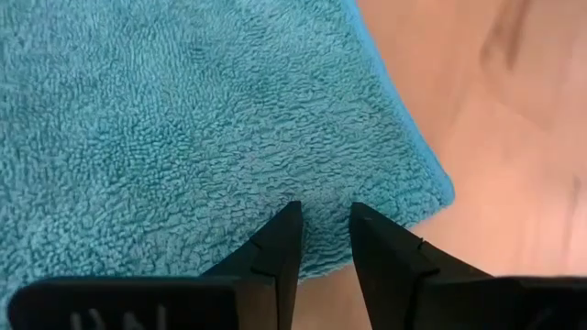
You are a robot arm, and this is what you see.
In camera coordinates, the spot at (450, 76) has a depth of 129 millimeters.
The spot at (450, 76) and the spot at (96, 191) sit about 148 millimeters from each other.
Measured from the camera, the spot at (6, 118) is 104 millimeters away.
